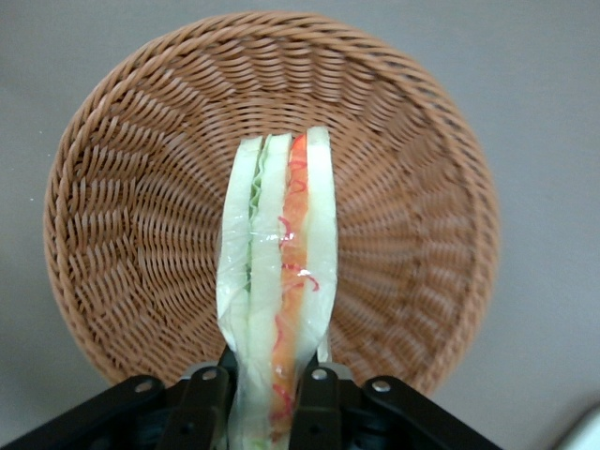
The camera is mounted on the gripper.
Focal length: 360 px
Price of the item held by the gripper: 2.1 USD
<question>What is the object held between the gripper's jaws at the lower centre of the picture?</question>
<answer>It is a sandwich in clear plastic wrapping.</answer>
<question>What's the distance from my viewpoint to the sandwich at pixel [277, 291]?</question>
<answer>Approximately 130 mm</answer>
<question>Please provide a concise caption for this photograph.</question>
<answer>A robotic gripper holds a wrapped sandwich above a round wicker basket.</answer>
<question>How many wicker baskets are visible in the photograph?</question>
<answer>One basket</answer>
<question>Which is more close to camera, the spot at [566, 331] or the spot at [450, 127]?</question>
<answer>The spot at [450, 127]</answer>
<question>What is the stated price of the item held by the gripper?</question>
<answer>The stated price is 2.1 USD.</answer>
